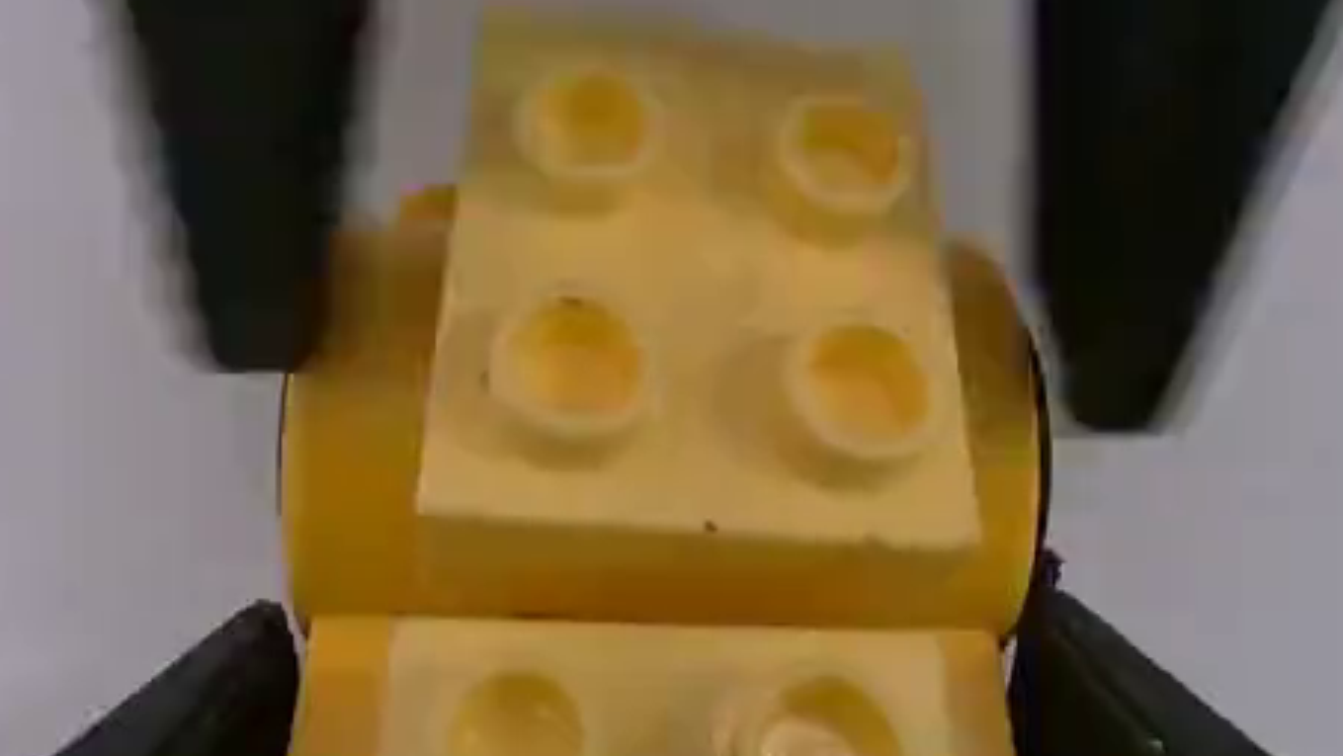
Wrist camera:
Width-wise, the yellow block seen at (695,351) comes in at 1.2 inches.
